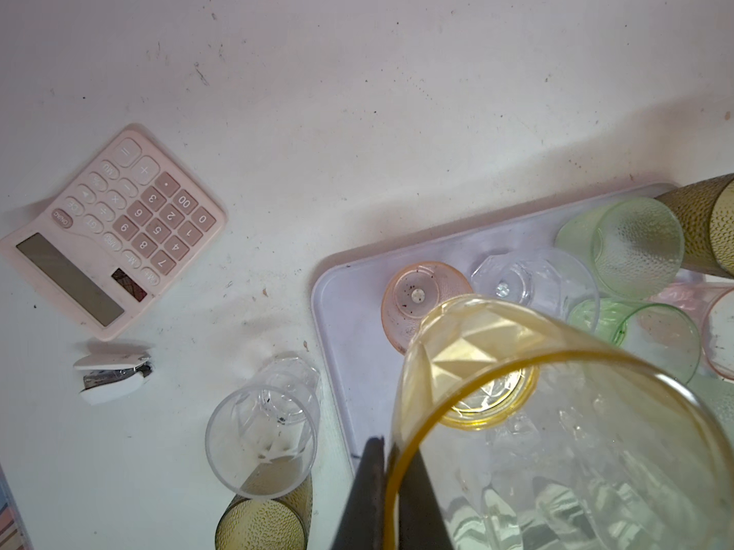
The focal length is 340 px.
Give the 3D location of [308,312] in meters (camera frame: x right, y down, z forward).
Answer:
(-0.056, 0.034, 0.346)

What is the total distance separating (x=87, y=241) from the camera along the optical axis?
32.0 centimetres

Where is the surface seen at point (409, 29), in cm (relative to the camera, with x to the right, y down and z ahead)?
(4.1, -21.6, 31.6)

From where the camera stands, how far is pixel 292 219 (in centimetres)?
33.7

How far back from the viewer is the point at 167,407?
0.361 meters

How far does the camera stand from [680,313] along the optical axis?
255 mm

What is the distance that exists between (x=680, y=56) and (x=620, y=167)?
0.113 meters

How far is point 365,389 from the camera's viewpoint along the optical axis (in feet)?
1.144

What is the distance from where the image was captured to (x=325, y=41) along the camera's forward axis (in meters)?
0.320

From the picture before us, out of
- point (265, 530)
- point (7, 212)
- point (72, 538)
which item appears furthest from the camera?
point (72, 538)

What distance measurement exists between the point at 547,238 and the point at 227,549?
0.375 meters

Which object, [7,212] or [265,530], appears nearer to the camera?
[265,530]

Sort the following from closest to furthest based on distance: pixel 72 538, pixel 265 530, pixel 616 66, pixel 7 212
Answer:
pixel 265 530 < pixel 616 66 < pixel 7 212 < pixel 72 538

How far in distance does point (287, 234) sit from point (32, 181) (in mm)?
243

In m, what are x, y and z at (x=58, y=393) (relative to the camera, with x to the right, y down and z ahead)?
(-0.303, 0.108, 0.363)

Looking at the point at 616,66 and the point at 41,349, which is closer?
the point at 616,66

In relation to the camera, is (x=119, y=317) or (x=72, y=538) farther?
(x=72, y=538)

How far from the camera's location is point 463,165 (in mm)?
326

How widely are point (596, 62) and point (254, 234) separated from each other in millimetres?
365

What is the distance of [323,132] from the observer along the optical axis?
0.328 m

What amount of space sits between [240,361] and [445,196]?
0.834 feet

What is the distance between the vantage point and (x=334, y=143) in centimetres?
32.9

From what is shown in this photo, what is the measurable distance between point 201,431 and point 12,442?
0.188 m
